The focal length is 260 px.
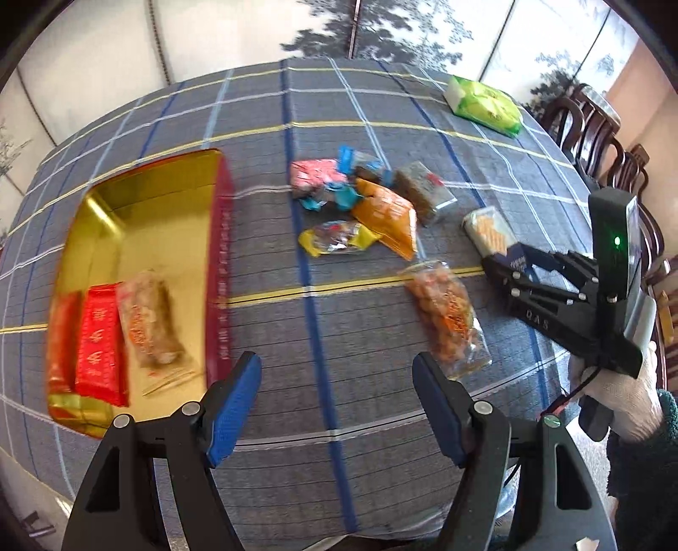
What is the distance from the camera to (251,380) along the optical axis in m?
0.090

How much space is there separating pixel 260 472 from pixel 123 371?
5.52 inches

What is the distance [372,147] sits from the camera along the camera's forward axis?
271mm

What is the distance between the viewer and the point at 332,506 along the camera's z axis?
0.465ft

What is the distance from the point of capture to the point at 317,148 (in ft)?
0.860

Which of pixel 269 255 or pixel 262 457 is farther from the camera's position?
pixel 269 255

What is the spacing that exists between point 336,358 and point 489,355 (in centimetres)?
13.1

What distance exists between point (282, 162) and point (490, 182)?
25.9cm

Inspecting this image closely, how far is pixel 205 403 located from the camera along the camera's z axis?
2.77 inches

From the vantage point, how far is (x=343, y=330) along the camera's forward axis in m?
0.192

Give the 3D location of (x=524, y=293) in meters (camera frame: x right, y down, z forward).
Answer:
(0.140, 0.004, 0.158)

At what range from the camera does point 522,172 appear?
0.990ft

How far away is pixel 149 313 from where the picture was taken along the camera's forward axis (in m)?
0.157

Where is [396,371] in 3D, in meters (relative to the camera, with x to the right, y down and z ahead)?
(0.044, 0.062, 0.184)

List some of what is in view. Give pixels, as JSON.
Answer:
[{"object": "clear bag", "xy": [148, 322]}]

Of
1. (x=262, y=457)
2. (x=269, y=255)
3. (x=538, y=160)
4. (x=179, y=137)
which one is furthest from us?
(x=538, y=160)

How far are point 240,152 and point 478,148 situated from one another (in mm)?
326

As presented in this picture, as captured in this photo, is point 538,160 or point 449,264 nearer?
point 449,264
